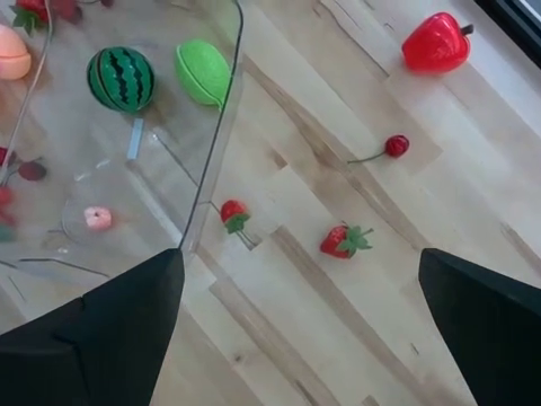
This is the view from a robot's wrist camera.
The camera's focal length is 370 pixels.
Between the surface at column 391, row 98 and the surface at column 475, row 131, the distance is 9 centimeters.
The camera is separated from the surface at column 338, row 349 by 36 centimeters.
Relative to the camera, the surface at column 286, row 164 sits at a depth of 38 centimeters.
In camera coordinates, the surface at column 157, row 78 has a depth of 40 centimeters.
